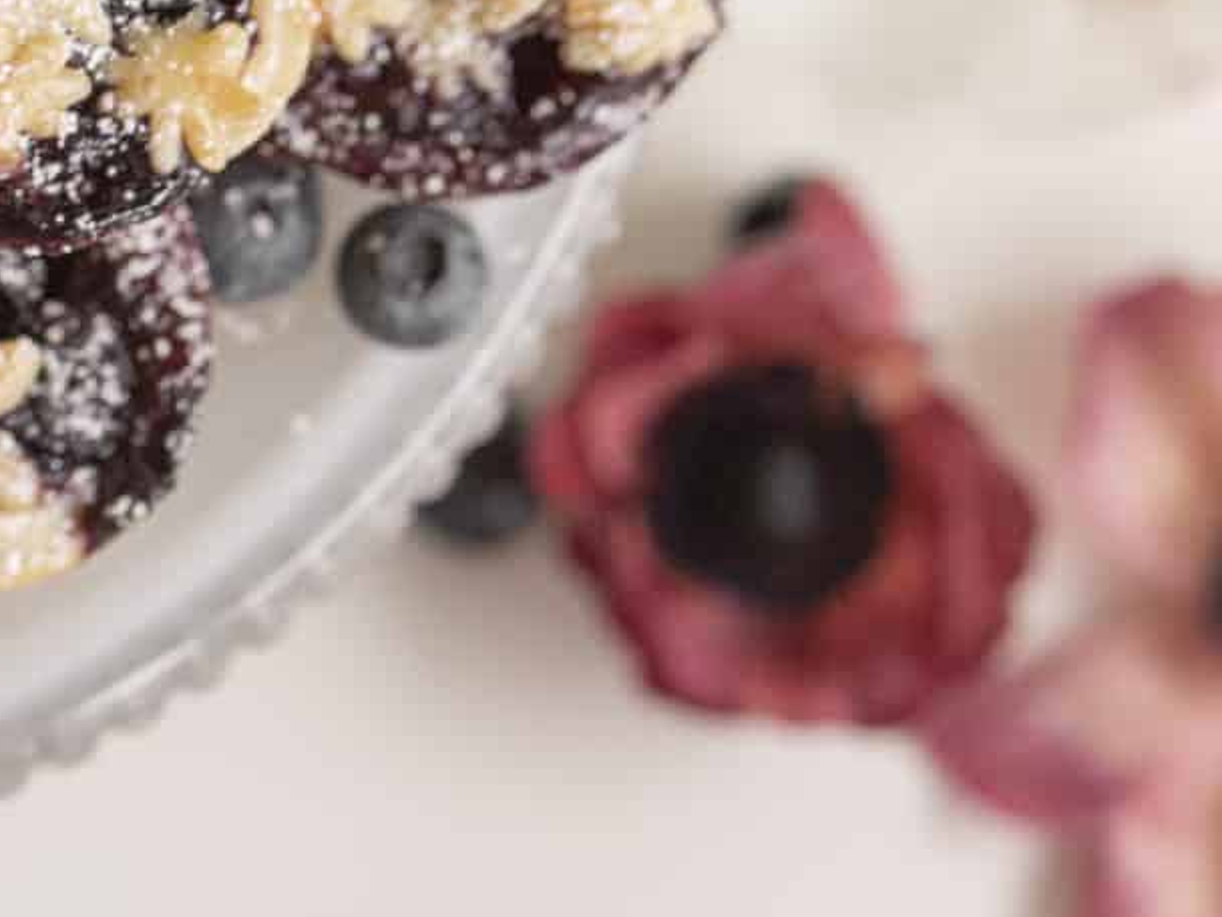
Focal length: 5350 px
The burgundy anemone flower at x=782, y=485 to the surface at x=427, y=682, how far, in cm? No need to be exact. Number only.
5

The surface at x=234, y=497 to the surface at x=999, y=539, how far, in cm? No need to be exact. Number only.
14

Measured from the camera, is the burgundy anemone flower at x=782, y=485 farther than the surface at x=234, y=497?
yes

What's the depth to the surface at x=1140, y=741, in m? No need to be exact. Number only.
0.60

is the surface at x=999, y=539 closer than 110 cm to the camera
yes

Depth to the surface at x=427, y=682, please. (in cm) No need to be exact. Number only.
61

